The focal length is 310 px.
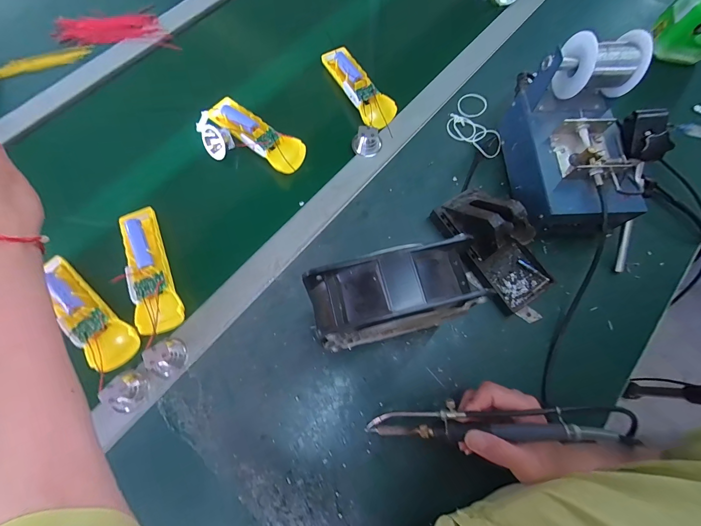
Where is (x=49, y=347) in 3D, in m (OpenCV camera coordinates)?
(-0.206, 0.058, 0.213)

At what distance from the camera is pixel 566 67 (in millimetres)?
365

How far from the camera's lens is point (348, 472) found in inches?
12.89

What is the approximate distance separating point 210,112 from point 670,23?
2.294ft

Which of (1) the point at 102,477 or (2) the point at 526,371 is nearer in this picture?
(1) the point at 102,477

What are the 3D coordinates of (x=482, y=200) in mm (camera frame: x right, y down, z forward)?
(161, -76, 378)

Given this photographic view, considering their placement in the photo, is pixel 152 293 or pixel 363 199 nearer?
pixel 152 293

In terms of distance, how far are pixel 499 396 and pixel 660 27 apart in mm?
624

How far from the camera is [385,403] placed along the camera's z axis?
13.67 inches

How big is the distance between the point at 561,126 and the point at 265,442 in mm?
491

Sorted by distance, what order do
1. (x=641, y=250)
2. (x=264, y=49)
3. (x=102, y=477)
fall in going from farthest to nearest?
(x=264, y=49)
(x=641, y=250)
(x=102, y=477)

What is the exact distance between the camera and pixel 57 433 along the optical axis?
0.185 meters

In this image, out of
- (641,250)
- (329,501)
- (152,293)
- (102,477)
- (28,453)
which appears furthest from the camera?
(641,250)

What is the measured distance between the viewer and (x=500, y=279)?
38.8cm

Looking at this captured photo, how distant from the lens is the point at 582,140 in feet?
1.187

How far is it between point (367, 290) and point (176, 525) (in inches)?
12.09

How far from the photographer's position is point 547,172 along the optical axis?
1.186 ft

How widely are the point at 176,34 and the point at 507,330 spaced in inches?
27.02

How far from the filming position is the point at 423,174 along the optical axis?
44.1 cm

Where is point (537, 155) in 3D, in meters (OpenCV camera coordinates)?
(0.222, -0.128, 0.370)

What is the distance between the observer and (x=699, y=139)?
14.74 inches

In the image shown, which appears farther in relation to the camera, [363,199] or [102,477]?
[363,199]

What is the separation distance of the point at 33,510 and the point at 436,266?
11.10 inches
